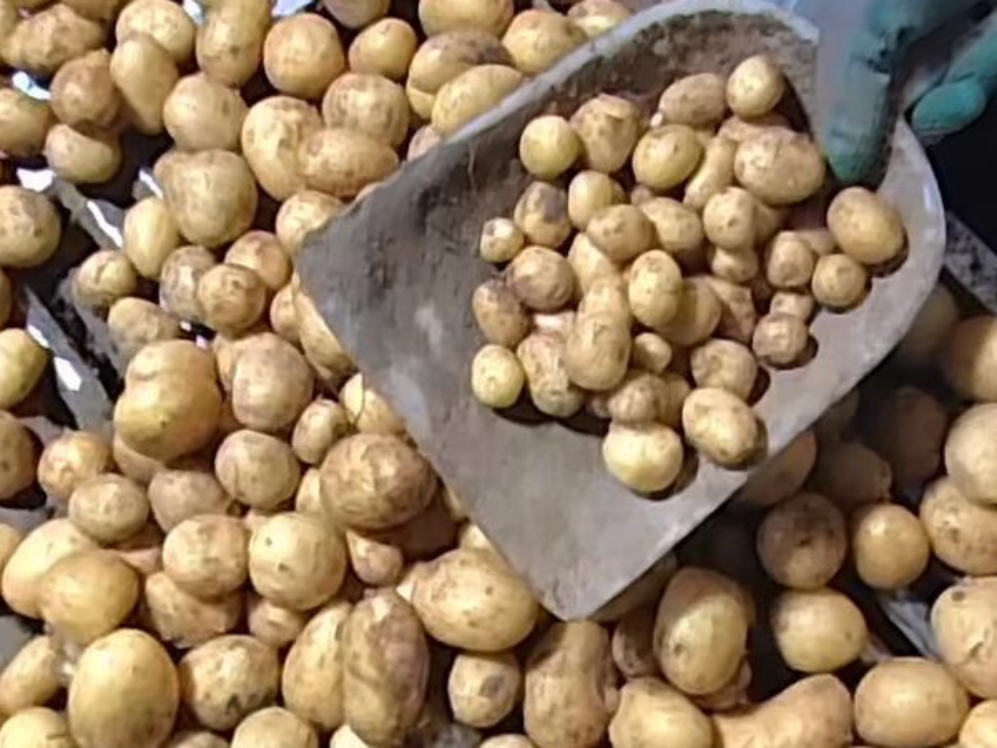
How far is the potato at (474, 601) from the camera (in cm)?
47.4
